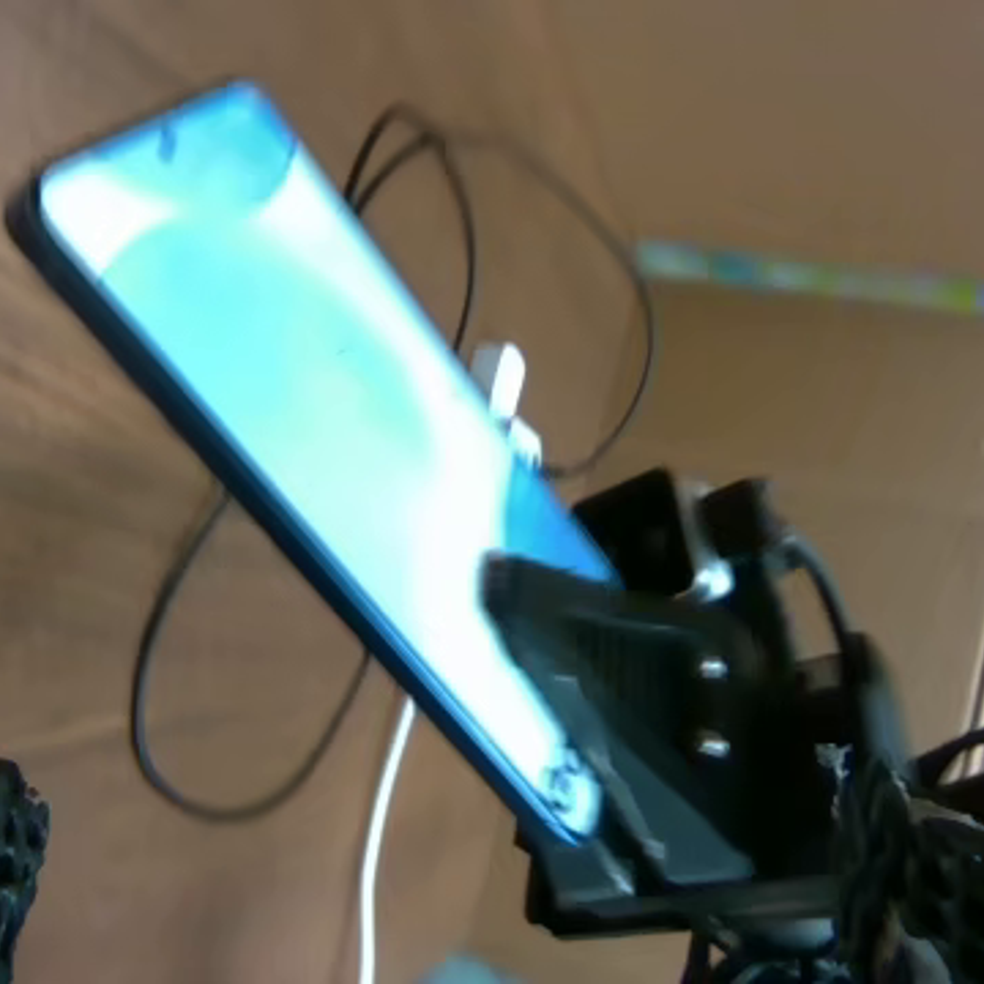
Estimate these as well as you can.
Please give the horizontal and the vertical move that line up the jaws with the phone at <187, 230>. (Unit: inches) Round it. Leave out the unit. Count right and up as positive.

(-2, +2)

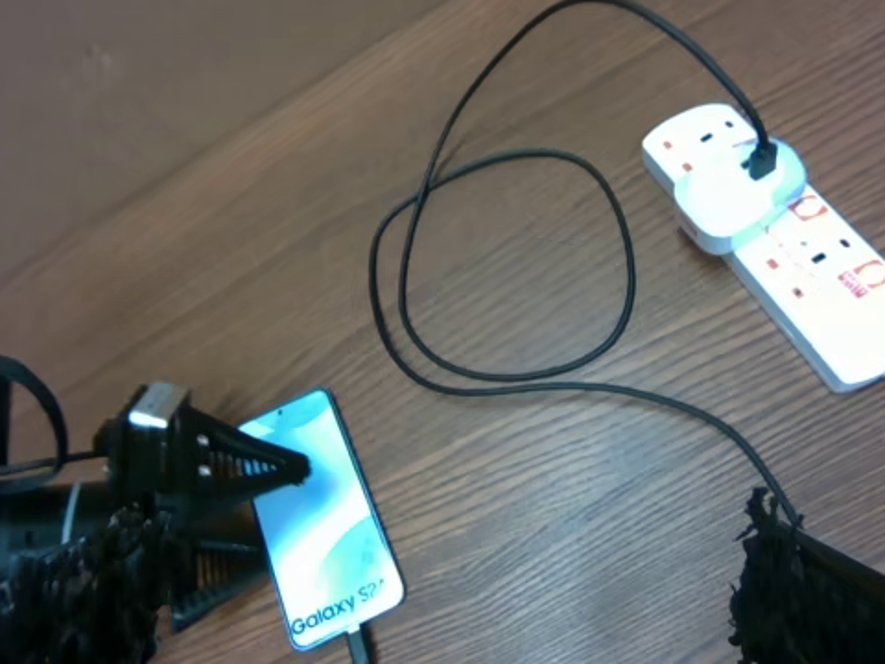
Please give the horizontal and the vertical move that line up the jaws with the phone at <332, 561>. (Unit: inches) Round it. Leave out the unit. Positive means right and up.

(-3, -9)

